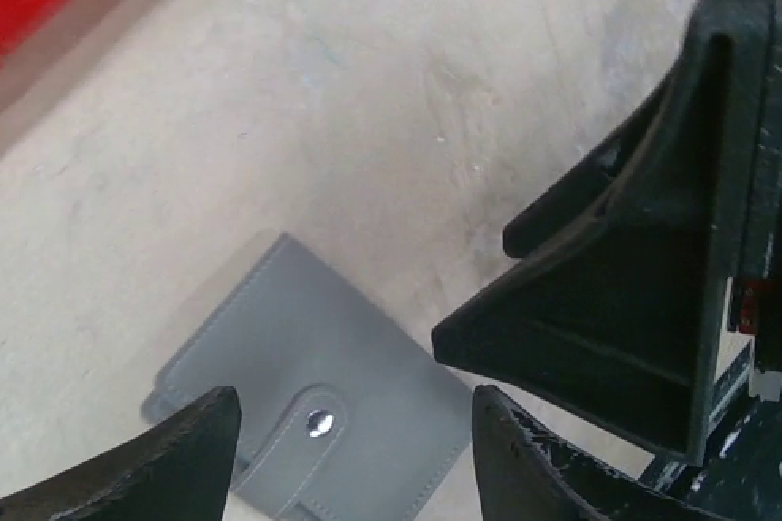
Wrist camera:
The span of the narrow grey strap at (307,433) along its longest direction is five centimetres.
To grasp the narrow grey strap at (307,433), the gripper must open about two centimetres.
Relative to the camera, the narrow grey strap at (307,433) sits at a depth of twenty-three centimetres.
